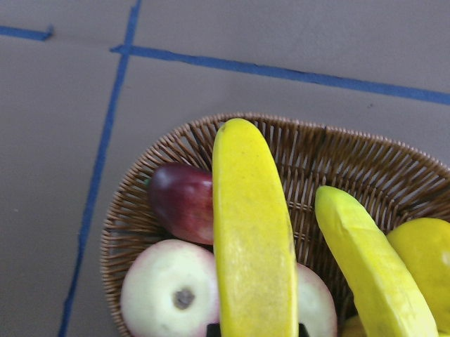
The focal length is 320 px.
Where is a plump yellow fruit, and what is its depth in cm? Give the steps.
Pixel: (254, 239)
Opposite edges: (213, 232), (291, 225)
Span in the image = √((291 - 213)² + (232 - 225)²) = 78 px
Actual span ≈ 3.0 cm
Distance from the camera = focal length · actual span / span in the image = 320 · 3.0 / 78 = 12.3 cm
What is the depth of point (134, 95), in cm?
32.5
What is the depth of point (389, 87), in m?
0.30
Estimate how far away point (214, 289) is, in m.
0.23
